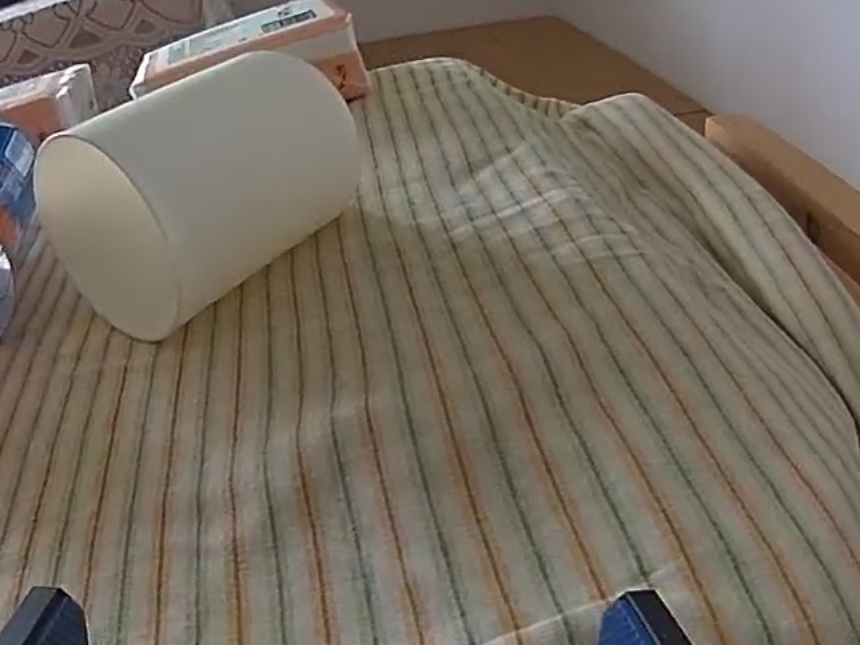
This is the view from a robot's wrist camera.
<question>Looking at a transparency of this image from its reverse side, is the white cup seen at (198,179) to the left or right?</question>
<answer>right</answer>
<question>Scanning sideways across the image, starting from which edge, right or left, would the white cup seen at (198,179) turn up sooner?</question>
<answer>left</answer>
